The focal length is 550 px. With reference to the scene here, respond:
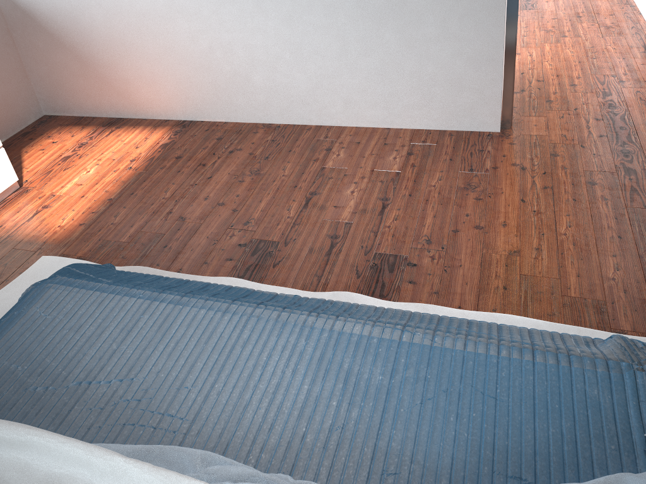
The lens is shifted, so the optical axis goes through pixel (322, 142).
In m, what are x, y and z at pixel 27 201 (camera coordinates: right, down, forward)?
(-1.51, 0.30, 2.81)

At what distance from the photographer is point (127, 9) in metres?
3.15

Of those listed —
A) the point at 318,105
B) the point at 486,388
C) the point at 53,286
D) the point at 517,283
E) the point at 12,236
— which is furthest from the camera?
the point at 318,105

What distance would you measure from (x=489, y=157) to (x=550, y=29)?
1.87m

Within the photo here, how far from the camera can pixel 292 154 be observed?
2.90 meters

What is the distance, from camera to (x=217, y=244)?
232cm

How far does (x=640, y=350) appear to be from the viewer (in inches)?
53.9

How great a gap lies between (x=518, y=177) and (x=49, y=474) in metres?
2.04

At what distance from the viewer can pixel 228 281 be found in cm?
209

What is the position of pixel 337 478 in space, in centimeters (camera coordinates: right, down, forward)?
(3, 69, 113)

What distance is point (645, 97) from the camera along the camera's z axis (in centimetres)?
298

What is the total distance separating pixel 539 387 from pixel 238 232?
143 centimetres

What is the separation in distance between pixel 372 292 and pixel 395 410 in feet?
2.42

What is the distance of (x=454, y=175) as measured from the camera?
2.55 metres

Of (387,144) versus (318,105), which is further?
(318,105)

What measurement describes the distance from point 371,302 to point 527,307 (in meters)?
0.52

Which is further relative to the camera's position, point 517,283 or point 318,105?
point 318,105

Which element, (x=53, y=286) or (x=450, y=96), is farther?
(x=450, y=96)

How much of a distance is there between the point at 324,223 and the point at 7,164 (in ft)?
5.61

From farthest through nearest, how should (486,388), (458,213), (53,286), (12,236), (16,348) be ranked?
(12,236) → (458,213) → (53,286) → (16,348) → (486,388)

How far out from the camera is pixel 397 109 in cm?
296

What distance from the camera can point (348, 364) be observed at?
53.6 inches

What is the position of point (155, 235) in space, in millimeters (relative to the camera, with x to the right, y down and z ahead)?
(-739, 411, 2429)
